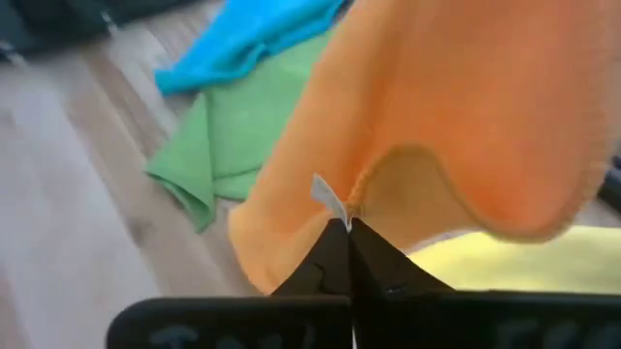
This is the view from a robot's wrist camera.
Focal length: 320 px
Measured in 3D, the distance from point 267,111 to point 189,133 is 9 centimetres.
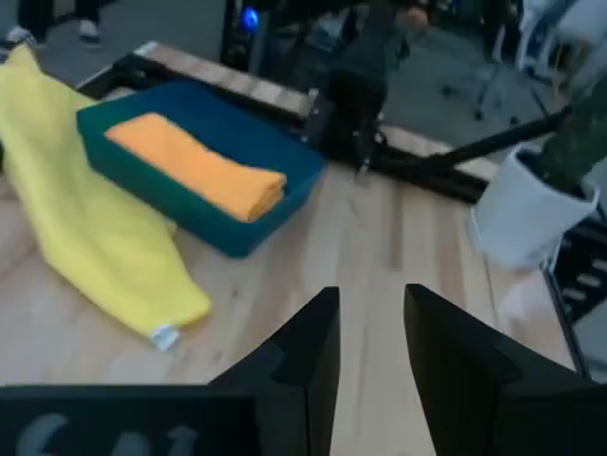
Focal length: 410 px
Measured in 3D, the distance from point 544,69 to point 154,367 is 428 centimetres.
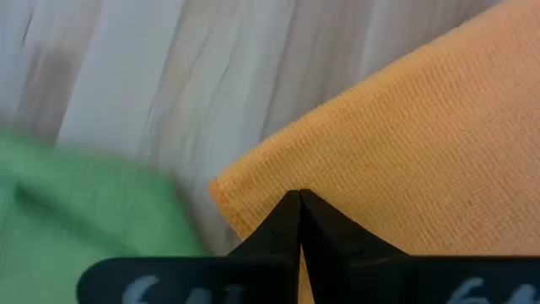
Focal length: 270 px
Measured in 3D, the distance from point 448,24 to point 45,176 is 17 centimetres.
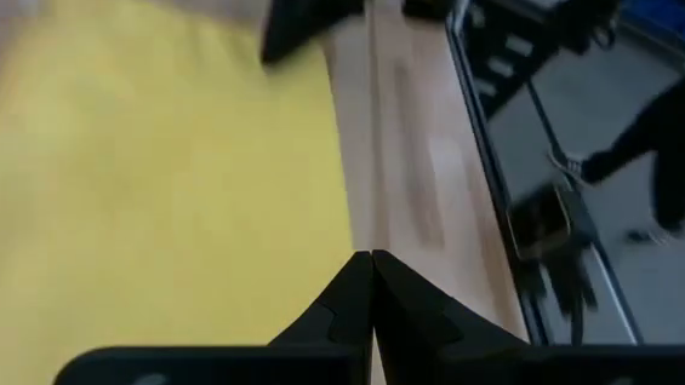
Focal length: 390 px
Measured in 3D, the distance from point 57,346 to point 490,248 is 26 centimetres.
